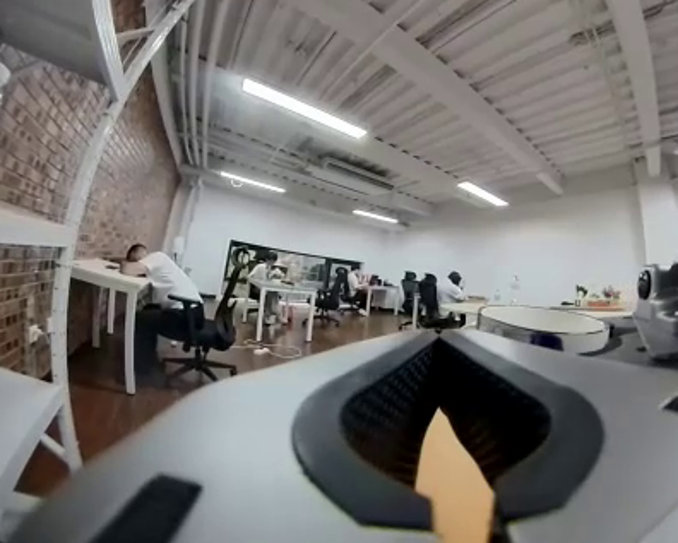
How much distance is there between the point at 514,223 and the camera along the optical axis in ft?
11.477

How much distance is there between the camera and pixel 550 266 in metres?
3.049

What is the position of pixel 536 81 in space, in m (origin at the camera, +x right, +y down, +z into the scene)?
(1.562, -1.541, 1.308)

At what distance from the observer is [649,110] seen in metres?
0.822

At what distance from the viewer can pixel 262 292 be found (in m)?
3.120

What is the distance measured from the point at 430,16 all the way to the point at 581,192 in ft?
11.341

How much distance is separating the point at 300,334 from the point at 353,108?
2880mm

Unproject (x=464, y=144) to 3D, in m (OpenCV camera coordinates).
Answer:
(1.489, -1.532, 2.612)

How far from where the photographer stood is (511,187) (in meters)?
3.509

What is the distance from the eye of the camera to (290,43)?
1.659m

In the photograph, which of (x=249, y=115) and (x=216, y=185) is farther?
(x=216, y=185)

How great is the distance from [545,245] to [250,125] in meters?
4.681

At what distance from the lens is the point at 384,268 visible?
5.159 meters

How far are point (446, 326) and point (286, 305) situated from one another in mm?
2363

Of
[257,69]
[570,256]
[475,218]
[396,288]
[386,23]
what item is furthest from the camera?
[396,288]

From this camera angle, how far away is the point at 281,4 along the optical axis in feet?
4.171

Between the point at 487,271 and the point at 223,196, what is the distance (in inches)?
182.88

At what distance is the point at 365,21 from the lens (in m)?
1.149

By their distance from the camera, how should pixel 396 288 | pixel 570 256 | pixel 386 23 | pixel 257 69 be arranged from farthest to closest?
pixel 396 288
pixel 570 256
pixel 257 69
pixel 386 23

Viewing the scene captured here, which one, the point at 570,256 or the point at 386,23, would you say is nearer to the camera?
the point at 386,23

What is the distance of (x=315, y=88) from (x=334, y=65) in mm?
413

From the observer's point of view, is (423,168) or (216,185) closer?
(423,168)

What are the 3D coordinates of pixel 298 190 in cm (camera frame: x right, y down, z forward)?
(-73.8, -136.0, 445.0)
